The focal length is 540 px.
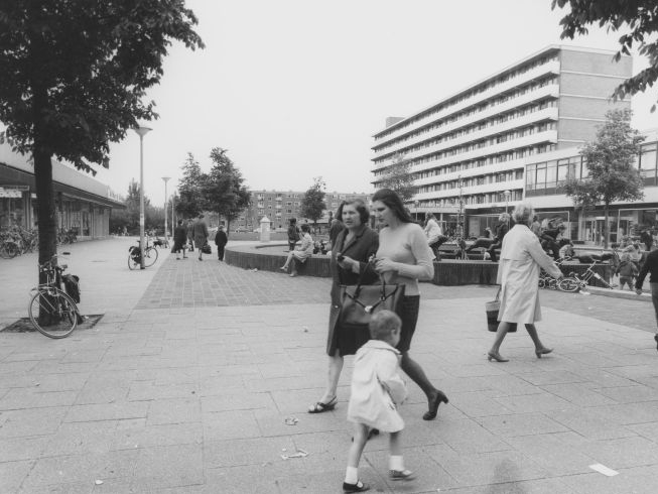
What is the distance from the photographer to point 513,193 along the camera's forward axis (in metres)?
68.0

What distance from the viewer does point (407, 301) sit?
3.95 m

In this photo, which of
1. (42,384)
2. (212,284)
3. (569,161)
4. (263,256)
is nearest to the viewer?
(42,384)

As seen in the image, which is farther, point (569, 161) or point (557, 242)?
point (569, 161)

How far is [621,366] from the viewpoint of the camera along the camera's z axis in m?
5.86

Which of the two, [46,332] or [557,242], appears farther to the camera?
[557,242]

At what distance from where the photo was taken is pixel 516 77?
6897cm

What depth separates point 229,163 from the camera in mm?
44110

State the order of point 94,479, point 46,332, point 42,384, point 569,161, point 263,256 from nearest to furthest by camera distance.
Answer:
point 94,479 < point 42,384 < point 46,332 < point 263,256 < point 569,161

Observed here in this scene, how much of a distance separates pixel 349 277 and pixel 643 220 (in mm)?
43348

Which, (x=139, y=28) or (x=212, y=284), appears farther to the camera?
(x=212, y=284)

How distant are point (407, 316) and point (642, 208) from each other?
44.2 m

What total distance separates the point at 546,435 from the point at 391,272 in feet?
5.31

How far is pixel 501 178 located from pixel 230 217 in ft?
135

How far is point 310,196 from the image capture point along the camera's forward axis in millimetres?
74848

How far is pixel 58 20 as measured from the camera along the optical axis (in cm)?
698

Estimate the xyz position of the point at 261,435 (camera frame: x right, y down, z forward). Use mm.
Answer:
(-483, 1344, 3868)

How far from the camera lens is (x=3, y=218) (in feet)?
82.0

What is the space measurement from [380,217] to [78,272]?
14.3 m

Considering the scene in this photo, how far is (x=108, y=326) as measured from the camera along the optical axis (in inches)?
305

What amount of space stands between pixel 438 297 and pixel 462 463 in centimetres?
789

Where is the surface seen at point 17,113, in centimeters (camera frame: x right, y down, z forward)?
(-417, -179, 720)

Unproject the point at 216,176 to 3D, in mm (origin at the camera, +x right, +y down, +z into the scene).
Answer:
(-9103, -5644, 43596)
